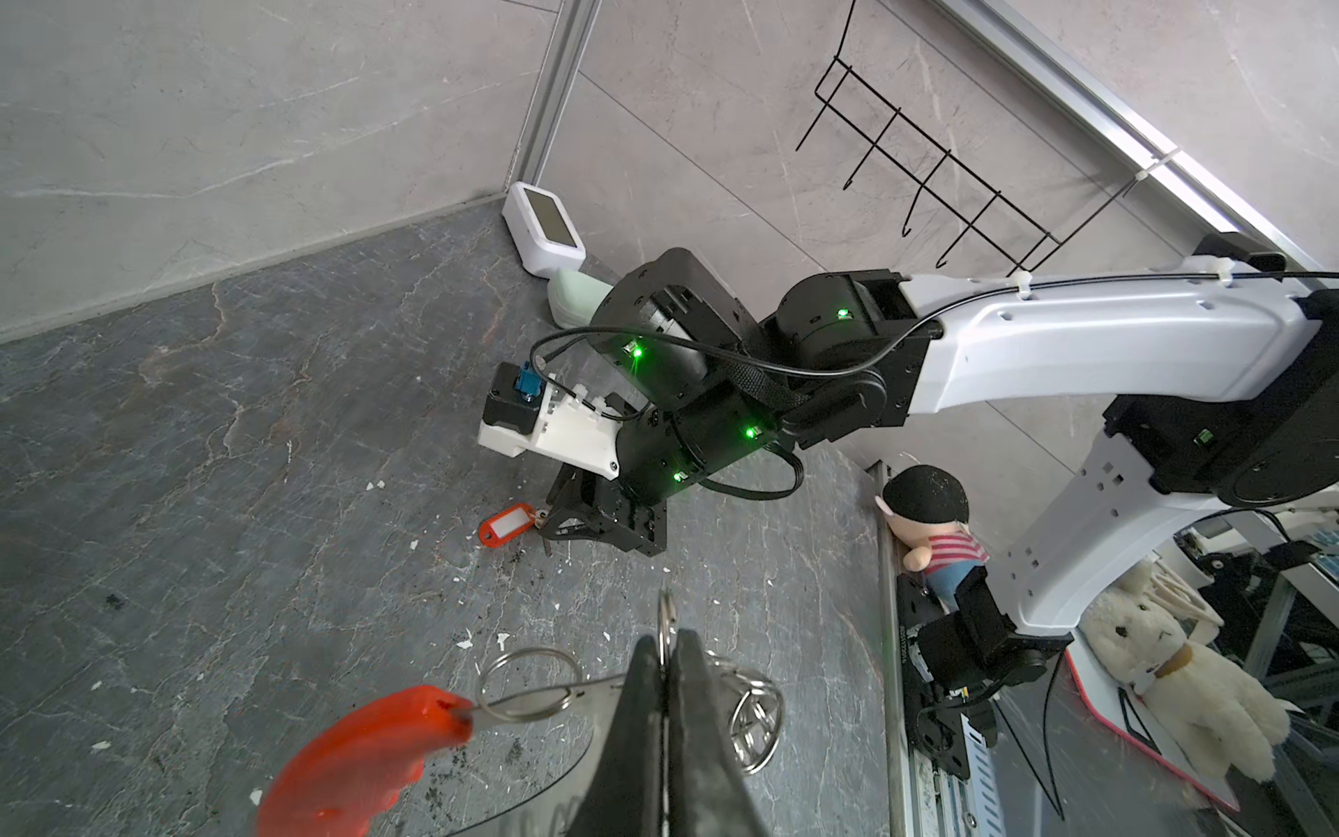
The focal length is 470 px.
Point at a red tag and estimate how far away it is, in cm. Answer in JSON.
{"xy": [513, 521], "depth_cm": 38.4}
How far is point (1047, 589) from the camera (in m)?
0.398
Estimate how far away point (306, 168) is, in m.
0.423
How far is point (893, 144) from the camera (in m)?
0.578
